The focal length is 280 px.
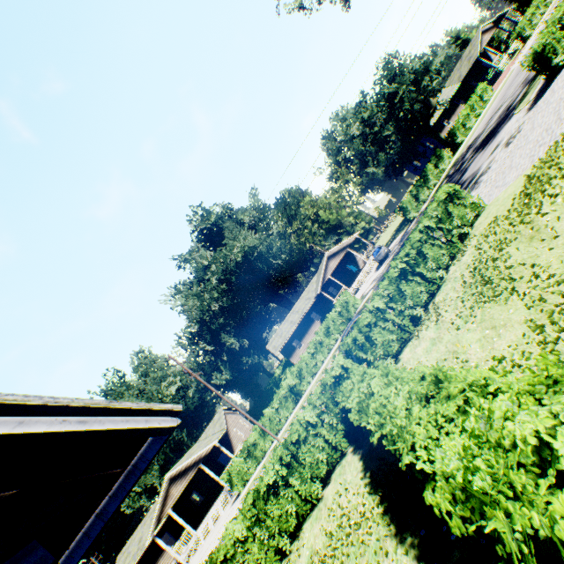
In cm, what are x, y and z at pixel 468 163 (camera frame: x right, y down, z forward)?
(1505, -957, 2277)

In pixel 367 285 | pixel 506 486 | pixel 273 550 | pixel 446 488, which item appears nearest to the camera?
pixel 506 486

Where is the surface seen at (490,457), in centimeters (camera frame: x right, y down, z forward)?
(155, 131, 210)

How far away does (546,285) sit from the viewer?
570cm

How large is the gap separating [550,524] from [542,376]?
1.14 m

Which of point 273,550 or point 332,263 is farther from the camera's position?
point 332,263

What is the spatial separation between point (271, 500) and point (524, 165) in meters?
15.4

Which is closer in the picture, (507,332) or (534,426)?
(534,426)

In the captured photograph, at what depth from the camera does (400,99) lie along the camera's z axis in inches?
1325

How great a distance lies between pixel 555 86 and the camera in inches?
543

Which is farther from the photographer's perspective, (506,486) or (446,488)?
(446,488)

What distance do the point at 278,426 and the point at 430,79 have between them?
42397mm

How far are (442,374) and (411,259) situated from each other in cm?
903

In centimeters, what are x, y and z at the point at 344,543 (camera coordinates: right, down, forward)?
(155, 651, 703)

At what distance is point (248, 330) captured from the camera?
57844 mm

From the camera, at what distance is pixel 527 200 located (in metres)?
7.76

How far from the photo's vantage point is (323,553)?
742 centimetres

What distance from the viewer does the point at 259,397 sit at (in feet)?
185

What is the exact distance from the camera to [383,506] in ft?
21.1

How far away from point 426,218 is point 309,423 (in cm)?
982

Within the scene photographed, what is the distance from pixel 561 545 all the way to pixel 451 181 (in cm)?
2900

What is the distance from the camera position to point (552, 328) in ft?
16.2

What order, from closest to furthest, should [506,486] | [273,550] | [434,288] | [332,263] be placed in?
[506,486]
[273,550]
[434,288]
[332,263]
